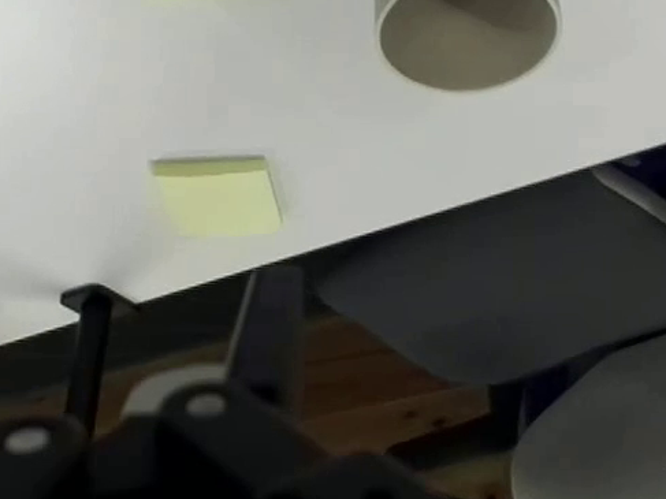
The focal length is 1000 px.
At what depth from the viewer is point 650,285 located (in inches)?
51.30

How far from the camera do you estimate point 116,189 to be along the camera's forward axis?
70.6 cm

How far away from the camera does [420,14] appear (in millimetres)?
443

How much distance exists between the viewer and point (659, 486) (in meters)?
1.385

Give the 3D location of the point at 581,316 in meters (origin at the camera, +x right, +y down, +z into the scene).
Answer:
(0.341, 0.091, 1.367)

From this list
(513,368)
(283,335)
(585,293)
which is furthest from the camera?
(513,368)

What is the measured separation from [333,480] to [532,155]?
593 mm

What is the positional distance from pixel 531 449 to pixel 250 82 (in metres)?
1.068

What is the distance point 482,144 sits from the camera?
2.156ft

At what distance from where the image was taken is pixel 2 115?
0.635m

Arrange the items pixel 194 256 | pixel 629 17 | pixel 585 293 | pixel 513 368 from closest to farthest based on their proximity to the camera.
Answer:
pixel 629 17 < pixel 194 256 < pixel 585 293 < pixel 513 368

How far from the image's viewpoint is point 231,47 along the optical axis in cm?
57.6

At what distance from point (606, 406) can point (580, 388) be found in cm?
5.3

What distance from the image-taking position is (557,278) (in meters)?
1.290

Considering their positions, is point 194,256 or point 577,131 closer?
point 577,131

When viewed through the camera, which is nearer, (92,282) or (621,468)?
(92,282)

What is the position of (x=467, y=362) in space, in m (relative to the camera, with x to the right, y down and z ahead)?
(0.197, 0.164, 1.471)

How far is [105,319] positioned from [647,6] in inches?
20.05

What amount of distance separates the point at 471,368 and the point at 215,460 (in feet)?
4.608

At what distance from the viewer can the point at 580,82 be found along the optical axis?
0.600 metres

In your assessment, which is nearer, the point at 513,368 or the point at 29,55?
the point at 29,55

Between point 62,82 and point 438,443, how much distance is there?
1.049m

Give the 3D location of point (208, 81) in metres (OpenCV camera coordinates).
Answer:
(-0.075, -0.102, 0.604)
